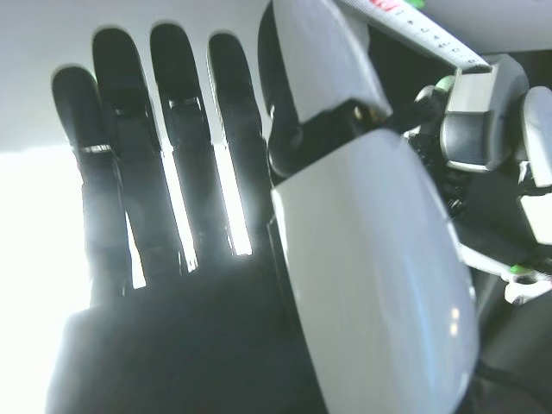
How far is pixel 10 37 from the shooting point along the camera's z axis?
20.2 centimetres

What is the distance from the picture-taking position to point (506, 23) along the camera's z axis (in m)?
0.380

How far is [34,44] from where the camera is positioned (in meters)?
0.212

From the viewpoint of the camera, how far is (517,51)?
47.7 cm

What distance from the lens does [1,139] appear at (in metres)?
0.221

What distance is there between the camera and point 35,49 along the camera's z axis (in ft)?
0.701

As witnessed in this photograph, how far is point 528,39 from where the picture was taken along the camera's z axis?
420mm

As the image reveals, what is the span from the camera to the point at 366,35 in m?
0.438
